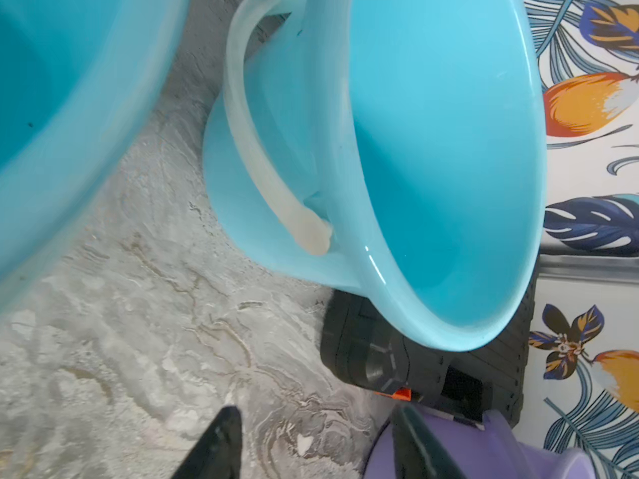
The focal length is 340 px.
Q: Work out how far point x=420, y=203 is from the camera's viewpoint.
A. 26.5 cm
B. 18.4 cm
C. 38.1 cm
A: A
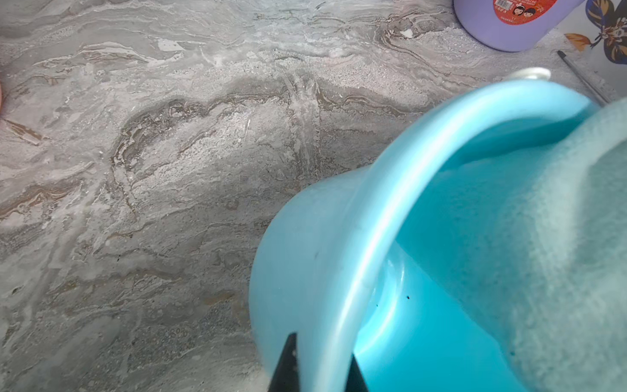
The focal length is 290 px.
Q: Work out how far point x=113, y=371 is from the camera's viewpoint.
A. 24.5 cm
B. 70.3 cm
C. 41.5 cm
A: A
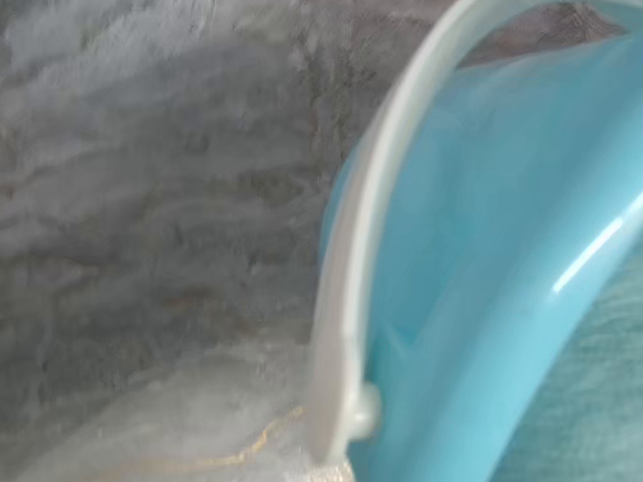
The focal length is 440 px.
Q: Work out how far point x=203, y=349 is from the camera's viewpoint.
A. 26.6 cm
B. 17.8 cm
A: A
